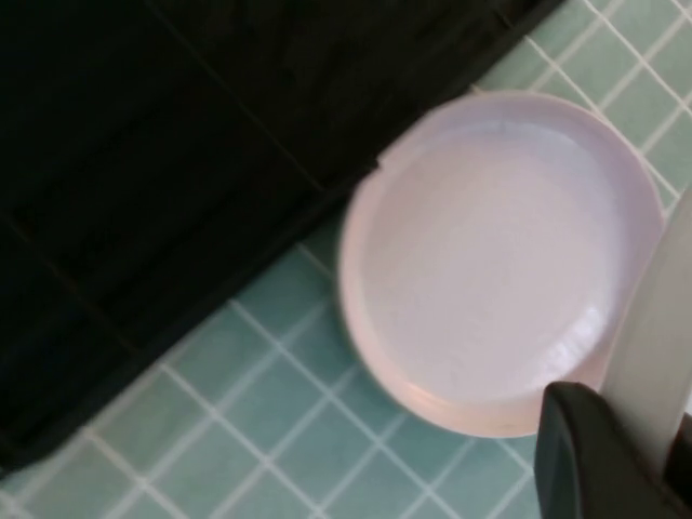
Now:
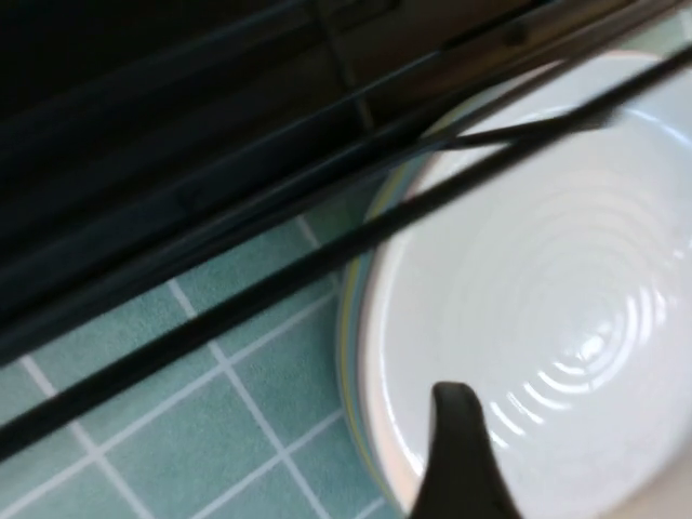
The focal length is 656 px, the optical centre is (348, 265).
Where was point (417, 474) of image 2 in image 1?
[417, 392]
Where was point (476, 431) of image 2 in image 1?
on the gripper
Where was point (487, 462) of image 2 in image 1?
on the gripper
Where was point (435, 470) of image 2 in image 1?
on the gripper
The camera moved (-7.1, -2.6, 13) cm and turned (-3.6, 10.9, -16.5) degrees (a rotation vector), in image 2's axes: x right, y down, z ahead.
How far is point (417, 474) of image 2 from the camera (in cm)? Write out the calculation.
In image 1: (417, 392)
Lens distortion: small
Corrected for the turn = (417, 392) rotated by (3.6, -10.9, 16.5) degrees = (261, 347)
Shift in x = 261 − 417 = -156 px
Pixels from centre = 261 − 348 = -87 px
Depth = (focal length × move right − pixels from centre × move ahead) ÷ shift = (656 × (-7.1) − (-87) × 13) ÷ (-156) = (-4657.6 − (-1131)) ÷ (-156) = -3526.6 ÷ (-156) = 22.6 cm
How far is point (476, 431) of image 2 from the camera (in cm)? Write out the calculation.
In image 1: it moves with the camera, so can't triangulate
Depth ≈ 9.4 cm
